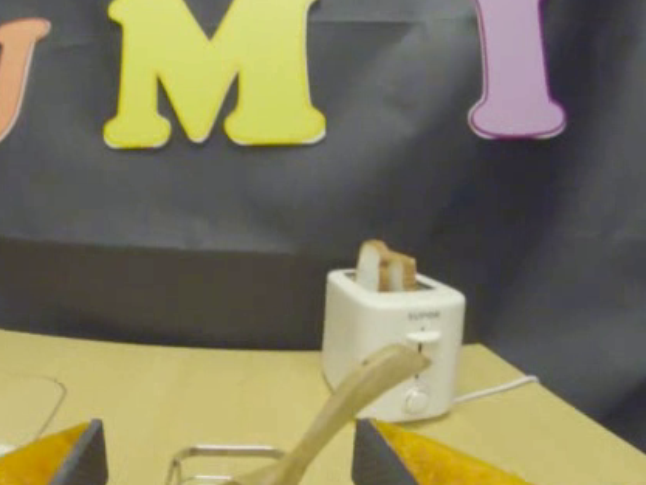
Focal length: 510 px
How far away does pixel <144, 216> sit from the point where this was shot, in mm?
Along the camera's viewing axis, pixel <144, 216> is 747 millimetres out.
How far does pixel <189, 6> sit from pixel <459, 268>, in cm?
Straight-line distance, pixel <459, 268> to pixel <189, 6>: 62.9 centimetres.
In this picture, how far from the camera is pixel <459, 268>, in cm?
Along the camera's viewing axis, pixel <459, 268> is 74.2 centimetres out.
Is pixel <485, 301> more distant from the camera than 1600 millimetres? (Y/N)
N
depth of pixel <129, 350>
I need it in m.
The distance from the camera to pixel <129, 350> is 0.747 metres.
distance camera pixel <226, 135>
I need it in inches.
Pixel <226, 135> sits 29.0 inches from the camera.
